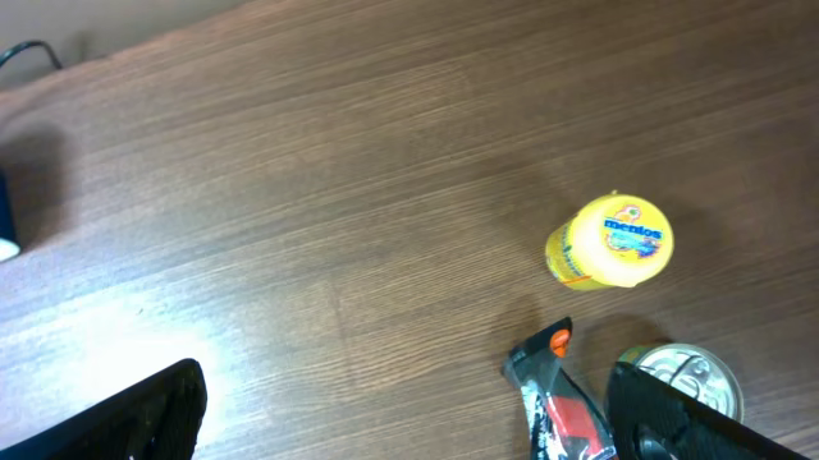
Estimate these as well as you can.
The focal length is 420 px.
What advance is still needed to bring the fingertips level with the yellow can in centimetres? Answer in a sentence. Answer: Measured along the approach axis, the fingertips are short of the yellow can by 14.6 cm.
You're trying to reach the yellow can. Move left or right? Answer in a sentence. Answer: To reach the yellow can, the hand has to go right.
